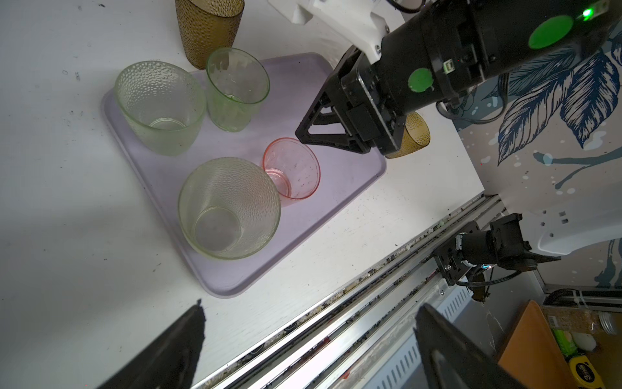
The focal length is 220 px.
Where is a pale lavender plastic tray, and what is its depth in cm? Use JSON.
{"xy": [296, 73], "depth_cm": 41.3}
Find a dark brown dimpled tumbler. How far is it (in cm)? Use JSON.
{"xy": [208, 19], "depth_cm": 25.0}
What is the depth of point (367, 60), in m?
0.162
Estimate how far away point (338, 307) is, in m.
0.337
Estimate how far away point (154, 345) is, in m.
0.070
